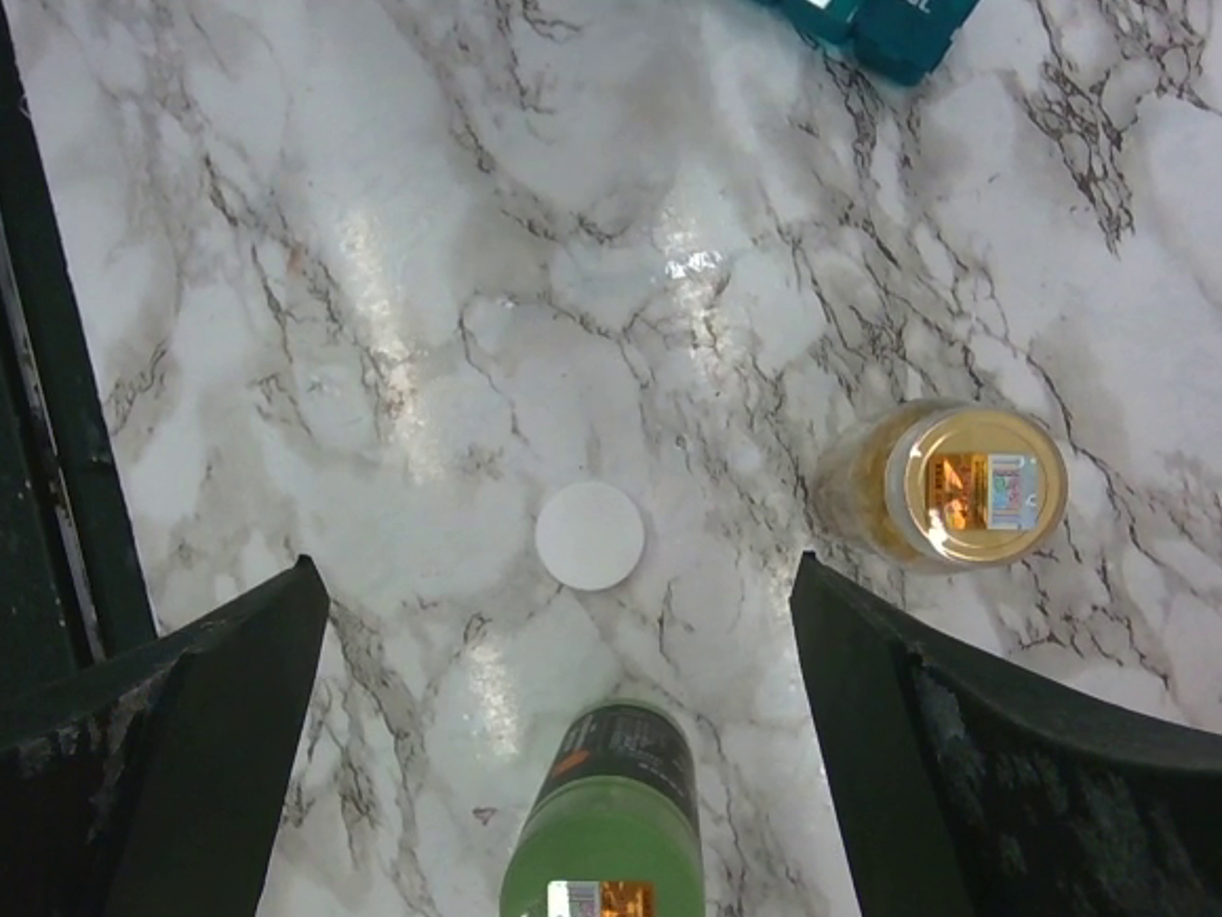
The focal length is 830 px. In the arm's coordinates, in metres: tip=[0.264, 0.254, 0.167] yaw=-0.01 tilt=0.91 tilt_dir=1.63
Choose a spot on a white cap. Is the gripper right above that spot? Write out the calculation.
White cap: pixel (590, 530)
Going straight down, the gripper lands at: (605, 551)
Gap right in the picture ≈ -0.005 m
Gap up in the picture ≈ 0.008 m
Picture right, in the arm's axes = (cos(yaw), sin(yaw)) = (cos(-0.01), sin(-0.01)) = (1.000, -0.010)
Picture up, in the arm's axes = (-sin(yaw), cos(yaw)) = (0.010, 1.000)
Move = gap right × picture right + gap up × picture up = -0.005 × (1.000, -0.010) + 0.008 × (0.010, 1.000) = (-0.005, 0.008) m
Target = tip + move = (0.264, 0.254) + (-0.005, 0.008) = (0.259, 0.262) m
Distance to move = √((-0.005)² + 0.008²) = 0.009 m
Lined up (within 0.02 m)? 0.009 < 0.02, so yes
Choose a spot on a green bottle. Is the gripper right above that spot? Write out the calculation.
Green bottle: pixel (605, 886)
Going straight down, the gripper lands at: (605, 551)
Gap right in the picture ≈ 0.006 m
Gap up in the picture ≈ -0.075 m
Picture right, in the arm's axes = (cos(yaw), sin(yaw)) = (cos(-0.01), sin(-0.01)) = (1.000, -0.010)
Picture up, in the arm's axes = (-sin(yaw), cos(yaw)) = (0.010, 1.000)
Move = gap right × picture right + gap up × picture up = 0.006 × (1.000, -0.010) + (-0.075) × (0.010, 1.000) = (0.005, -0.075) m
Target = tip + move = (0.264, 0.254) + (0.005, -0.075) = (0.269, 0.179) m
Distance to move = √(0.005² + (-0.075)²) = 0.075 m
Lined up (within 0.02 m)? 0.075 ≥ 0.02, so no
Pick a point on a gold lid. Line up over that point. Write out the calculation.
Gold lid: pixel (984, 471)
Going straight down, the gripper lands at: (605, 551)
Gap right in the picture ≈ 0.097 m
Gap up in the picture ≈ 0.023 m
Picture right, in the arm's axes = (cos(yaw), sin(yaw)) = (cos(-0.01), sin(-0.01)) = (1.000, -0.010)
Picture up, in the arm's axes = (-sin(yaw), cos(yaw)) = (0.010, 1.000)
Move = gap right × picture right + gap up × picture up = 0.097 × (1.000, -0.010) + 0.023 × (0.010, 1.000) = (0.097, 0.022) m
Target = tip + move = (0.264, 0.254) + (0.097, 0.022) = (0.361, 0.276) m
Distance to move = √(0.097² + 0.022²) = 0.099 m
Already lined up (within 0.02 m)? 0.099 ≥ 0.02, so no
